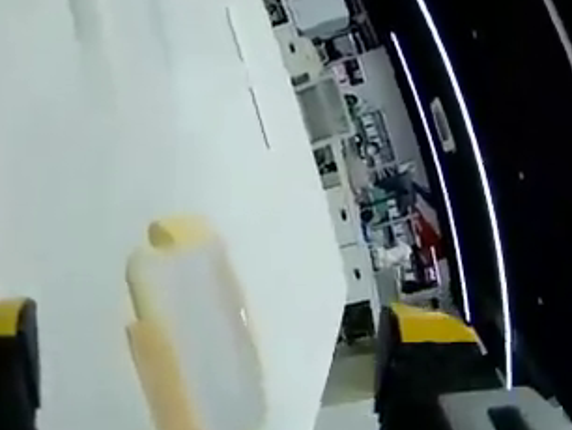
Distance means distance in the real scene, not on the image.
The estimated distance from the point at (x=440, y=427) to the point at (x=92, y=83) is 26 cm.
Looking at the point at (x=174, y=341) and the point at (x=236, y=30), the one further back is the point at (x=236, y=30).
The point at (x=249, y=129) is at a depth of 59 cm.
